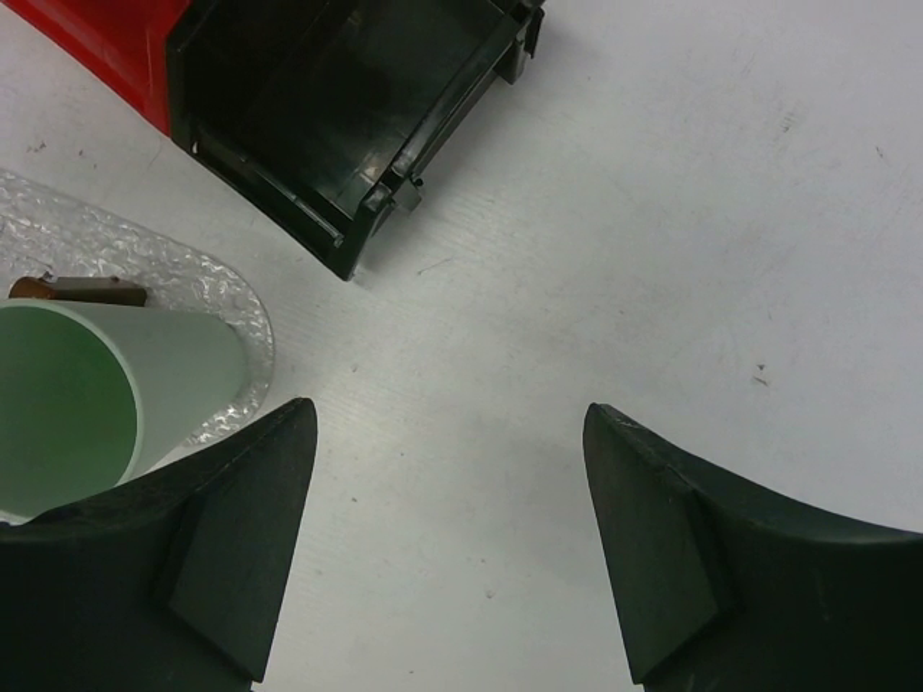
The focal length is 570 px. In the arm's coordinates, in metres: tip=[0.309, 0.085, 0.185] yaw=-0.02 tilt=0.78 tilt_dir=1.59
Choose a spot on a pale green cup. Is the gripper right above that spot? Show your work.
Pale green cup: at (107, 385)
Where the gripper would land: (462, 348)
Error right in the image ≈ -0.189 m
Error up in the image ≈ -0.017 m
Image right, in the arm's axes = (cos(yaw), sin(yaw)) = (cos(-0.02), sin(-0.02)) = (1.000, -0.020)
Image up, in the arm's axes = (-sin(yaw), cos(yaw)) = (0.020, 1.000)
Move = error right × image right + error up × image up = -0.189 × (1.000, -0.020) + (-0.017) × (0.020, 1.000) = (-0.189, -0.013) m
New position = tip + move = (0.309, 0.085) + (-0.189, -0.013) = (0.120, 0.072) m
Length of the move = √((-0.189)² + (-0.013)²) = 0.189 m
Lined up (within 0.02 m)? 0.189 ≥ 0.02, so no
